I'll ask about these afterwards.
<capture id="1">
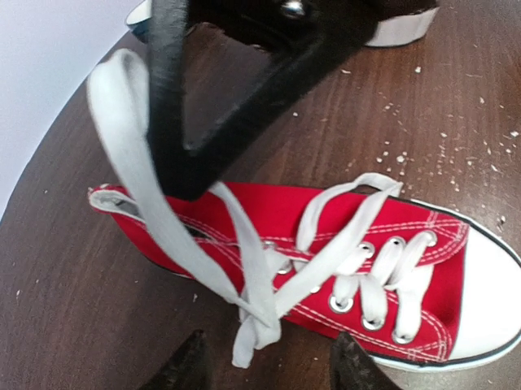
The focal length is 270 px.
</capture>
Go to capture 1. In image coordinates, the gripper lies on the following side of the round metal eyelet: left.
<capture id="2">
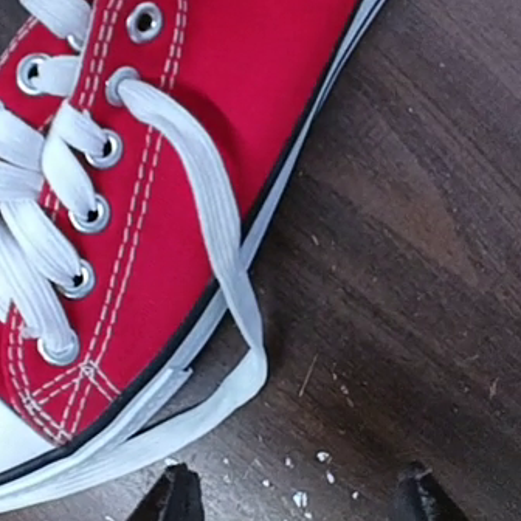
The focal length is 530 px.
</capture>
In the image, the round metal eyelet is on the left.
